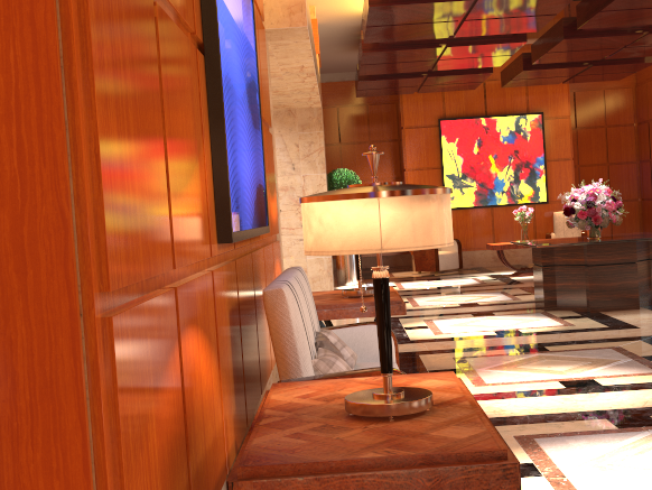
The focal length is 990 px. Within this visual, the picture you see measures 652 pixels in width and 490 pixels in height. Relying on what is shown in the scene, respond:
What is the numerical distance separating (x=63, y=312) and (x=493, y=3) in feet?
29.8

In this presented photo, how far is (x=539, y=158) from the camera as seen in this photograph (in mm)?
18795

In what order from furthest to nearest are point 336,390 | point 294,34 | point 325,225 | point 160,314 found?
point 294,34 → point 336,390 → point 325,225 → point 160,314

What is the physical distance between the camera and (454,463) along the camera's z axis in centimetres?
246

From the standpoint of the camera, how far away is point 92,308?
6.44 ft

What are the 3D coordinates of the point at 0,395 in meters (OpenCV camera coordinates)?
(-0.63, 0.29, 1.94)

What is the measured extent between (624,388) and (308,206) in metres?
3.96

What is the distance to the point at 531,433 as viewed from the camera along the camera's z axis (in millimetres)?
5169

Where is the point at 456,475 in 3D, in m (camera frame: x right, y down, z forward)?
(0.32, 0.57, 2.43)

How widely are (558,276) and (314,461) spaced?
8.62 metres

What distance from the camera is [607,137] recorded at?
21.0 meters

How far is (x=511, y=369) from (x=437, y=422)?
4.50 meters

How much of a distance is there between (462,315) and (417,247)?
8242mm

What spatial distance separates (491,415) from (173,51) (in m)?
3.39

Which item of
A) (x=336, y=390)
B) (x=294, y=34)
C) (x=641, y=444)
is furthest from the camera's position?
(x=294, y=34)

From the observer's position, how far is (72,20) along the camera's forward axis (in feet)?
6.39

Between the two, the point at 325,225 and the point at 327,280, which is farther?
the point at 327,280

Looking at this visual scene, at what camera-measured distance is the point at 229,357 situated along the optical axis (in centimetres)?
391

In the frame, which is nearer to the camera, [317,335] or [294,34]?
[317,335]

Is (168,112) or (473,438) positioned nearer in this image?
(473,438)

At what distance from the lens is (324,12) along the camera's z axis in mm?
14714

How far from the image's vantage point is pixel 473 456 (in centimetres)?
245

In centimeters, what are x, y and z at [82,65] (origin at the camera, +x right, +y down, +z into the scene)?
(-49, -36, 199)
